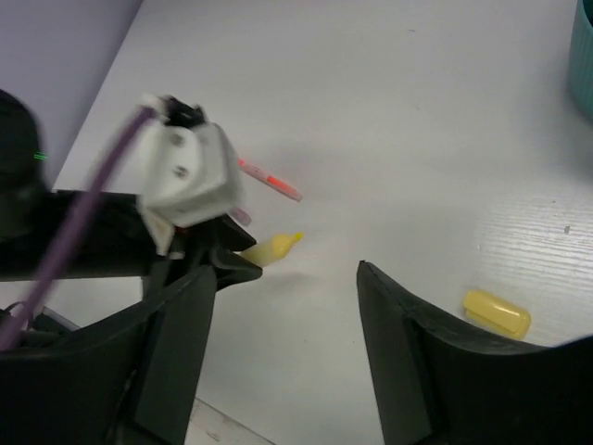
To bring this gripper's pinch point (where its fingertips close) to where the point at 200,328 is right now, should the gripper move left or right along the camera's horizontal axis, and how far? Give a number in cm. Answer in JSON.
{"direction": "left", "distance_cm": 2.9}

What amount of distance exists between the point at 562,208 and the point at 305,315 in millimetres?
235

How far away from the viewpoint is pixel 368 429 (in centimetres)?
29.4

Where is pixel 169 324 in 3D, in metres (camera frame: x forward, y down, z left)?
(0.099, 0.027, 0.035)

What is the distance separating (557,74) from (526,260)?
0.571ft

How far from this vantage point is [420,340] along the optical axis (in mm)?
77

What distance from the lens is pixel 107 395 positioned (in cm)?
6.8

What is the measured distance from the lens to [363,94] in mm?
415

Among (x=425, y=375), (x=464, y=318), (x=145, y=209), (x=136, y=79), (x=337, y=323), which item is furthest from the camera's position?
(x=136, y=79)

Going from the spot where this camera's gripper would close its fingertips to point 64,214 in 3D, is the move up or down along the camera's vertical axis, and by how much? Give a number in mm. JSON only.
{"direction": "up", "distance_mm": 25}

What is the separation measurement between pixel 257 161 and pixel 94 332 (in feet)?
1.276

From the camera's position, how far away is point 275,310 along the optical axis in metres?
0.372

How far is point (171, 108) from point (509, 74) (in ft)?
1.047

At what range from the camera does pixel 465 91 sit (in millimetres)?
357

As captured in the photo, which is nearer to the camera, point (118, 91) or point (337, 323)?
point (337, 323)

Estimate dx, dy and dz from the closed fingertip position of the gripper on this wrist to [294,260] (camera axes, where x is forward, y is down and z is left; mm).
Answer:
(232, 18, -1)

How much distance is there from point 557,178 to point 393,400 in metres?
0.280

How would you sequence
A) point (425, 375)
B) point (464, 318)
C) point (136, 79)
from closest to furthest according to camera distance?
1. point (425, 375)
2. point (464, 318)
3. point (136, 79)

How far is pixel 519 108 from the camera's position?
326mm

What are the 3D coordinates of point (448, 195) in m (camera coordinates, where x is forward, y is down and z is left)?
(0.329, -0.027, -0.136)

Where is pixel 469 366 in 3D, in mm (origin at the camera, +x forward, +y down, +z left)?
(54, 21, -25)

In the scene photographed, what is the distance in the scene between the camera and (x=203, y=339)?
13.4 cm

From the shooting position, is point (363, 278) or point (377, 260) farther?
point (377, 260)

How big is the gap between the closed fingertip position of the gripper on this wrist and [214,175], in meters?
0.058

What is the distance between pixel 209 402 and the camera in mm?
370

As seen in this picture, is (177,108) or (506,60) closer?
(177,108)

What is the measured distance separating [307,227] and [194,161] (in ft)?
0.757
